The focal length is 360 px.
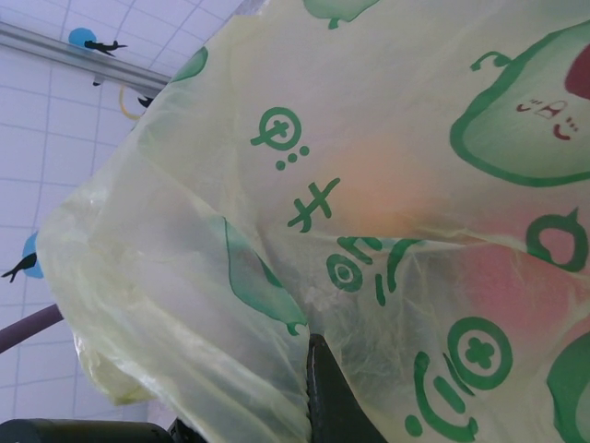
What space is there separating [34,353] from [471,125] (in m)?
0.761

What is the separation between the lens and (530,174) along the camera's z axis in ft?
0.612

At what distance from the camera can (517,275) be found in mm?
175

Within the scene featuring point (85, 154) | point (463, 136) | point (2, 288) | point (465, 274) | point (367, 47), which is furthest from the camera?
point (85, 154)

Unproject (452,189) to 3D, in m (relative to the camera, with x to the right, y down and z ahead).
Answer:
(0.087, -0.018, 0.202)

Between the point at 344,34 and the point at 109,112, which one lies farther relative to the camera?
the point at 109,112

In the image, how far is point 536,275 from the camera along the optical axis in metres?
0.173

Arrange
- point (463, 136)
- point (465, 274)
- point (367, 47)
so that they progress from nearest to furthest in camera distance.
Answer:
point (465, 274)
point (463, 136)
point (367, 47)

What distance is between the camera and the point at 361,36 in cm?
23.2

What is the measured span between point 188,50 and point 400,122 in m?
0.578

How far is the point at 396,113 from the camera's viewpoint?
22.3cm

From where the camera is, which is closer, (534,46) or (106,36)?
(534,46)

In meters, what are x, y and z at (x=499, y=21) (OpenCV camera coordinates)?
(0.118, -0.118, 0.209)

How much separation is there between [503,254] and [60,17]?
2.420ft

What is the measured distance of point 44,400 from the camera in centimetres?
63.3

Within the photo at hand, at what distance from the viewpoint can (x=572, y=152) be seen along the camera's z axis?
0.177 metres

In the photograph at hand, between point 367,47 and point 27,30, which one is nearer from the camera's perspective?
point 367,47

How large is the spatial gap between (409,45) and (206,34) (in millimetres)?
499

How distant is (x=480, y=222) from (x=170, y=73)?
0.738 metres

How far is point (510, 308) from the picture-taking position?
0.171 metres

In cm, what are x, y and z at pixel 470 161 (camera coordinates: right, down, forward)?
(9.7, -3.4, 20.3)

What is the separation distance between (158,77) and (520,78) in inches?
29.00

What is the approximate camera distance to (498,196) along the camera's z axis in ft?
0.630
